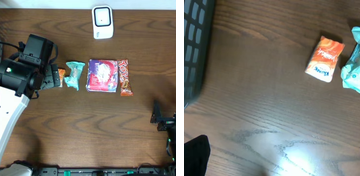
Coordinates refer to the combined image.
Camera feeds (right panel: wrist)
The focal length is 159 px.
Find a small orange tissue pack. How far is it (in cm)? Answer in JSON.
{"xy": [325, 58], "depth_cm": 28.5}
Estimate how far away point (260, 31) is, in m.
0.331
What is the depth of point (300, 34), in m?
0.323
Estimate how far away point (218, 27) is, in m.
0.340
